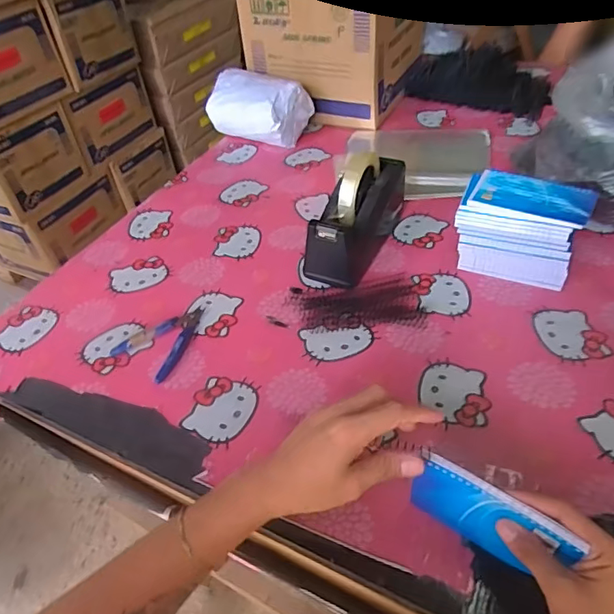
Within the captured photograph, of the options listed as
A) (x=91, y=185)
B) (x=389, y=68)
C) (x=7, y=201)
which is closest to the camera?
(x=389, y=68)

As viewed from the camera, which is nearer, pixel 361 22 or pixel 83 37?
pixel 361 22

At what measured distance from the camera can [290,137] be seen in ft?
3.250

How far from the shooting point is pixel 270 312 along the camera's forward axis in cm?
66.3

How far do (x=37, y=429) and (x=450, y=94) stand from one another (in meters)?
0.998

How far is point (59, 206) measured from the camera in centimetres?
196.2

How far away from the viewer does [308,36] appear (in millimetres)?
968

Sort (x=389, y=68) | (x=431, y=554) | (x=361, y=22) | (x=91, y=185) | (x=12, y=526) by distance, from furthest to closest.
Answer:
(x=91, y=185) > (x=12, y=526) > (x=389, y=68) > (x=361, y=22) > (x=431, y=554)

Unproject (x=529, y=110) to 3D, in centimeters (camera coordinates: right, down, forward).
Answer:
(45.5, -40.2, 103.1)

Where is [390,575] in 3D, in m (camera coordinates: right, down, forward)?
(0.071, 0.226, 0.425)

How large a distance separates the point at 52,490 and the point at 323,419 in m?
1.397

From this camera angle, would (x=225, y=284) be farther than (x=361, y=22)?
No

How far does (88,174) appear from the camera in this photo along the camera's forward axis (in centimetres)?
208.3

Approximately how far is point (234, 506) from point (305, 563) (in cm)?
12.0

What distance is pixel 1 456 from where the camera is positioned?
1.567 m

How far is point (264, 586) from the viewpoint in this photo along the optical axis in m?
1.026

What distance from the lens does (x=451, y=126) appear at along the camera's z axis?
40.66 inches

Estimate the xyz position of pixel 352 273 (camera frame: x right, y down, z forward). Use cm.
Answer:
(6.0, -4.4, 67.1)

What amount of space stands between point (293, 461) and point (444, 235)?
0.483m

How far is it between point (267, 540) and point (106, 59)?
6.916ft

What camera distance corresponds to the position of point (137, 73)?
7.213 ft

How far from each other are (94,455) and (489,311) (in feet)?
1.602

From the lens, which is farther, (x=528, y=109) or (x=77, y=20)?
(x=77, y=20)
